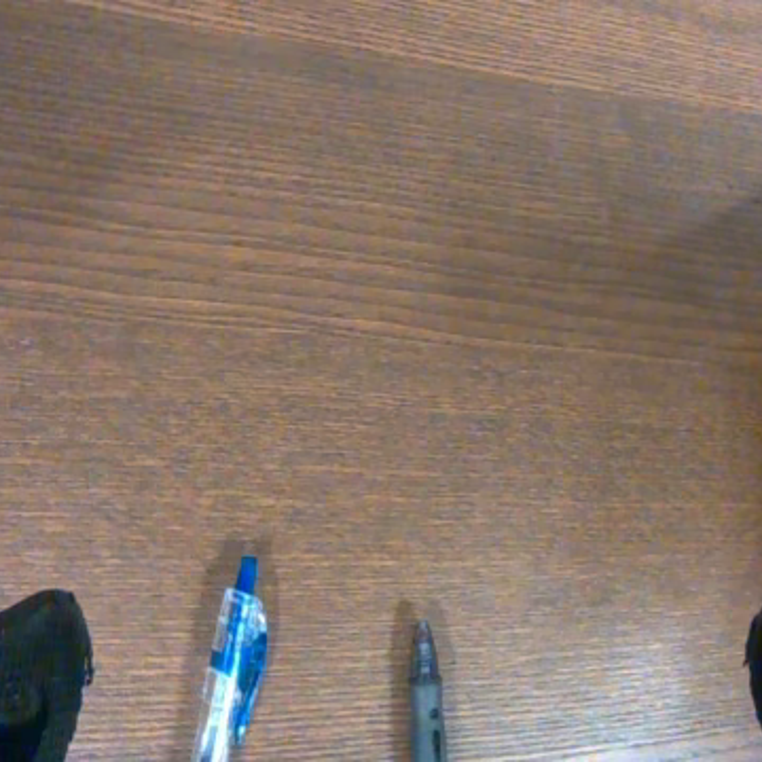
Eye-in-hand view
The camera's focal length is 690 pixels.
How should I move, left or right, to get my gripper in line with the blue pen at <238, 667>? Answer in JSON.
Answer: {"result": "left"}
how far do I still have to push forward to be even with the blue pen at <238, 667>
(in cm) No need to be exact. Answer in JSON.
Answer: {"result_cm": 7}
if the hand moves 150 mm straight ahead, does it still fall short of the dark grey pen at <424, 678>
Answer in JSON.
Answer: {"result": false}
